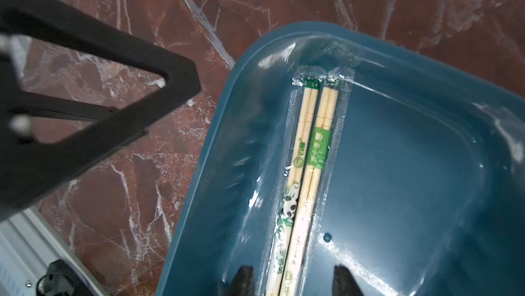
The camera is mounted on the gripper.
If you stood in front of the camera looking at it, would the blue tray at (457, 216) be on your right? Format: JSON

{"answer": "no"}

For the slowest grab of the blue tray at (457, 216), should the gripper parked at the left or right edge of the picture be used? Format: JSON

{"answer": "left"}

